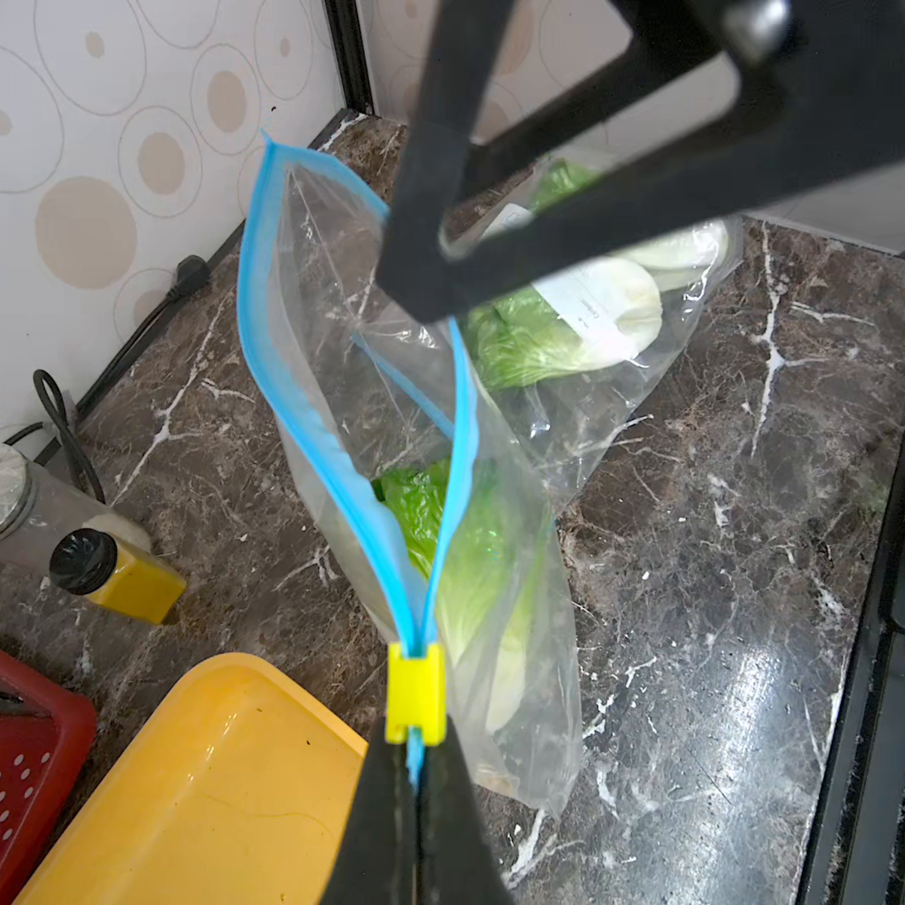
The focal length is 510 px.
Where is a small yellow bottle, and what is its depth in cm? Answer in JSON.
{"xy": [104, 570], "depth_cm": 36.1}
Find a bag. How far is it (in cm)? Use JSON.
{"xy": [577, 344], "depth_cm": 42.9}
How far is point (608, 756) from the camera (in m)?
0.36
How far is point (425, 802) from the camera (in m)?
0.07
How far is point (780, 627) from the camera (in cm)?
37.9
